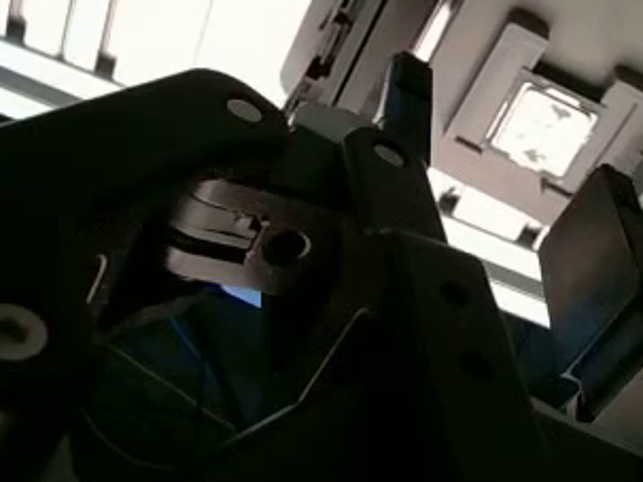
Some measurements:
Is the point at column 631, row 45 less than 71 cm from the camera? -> yes
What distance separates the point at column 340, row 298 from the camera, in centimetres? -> 10 cm
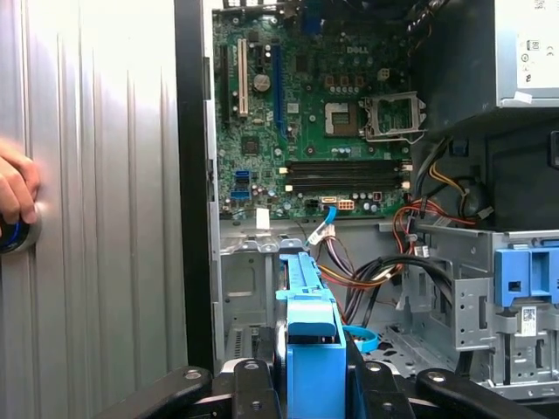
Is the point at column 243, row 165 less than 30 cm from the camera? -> no
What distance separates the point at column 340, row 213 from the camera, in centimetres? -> 42 cm
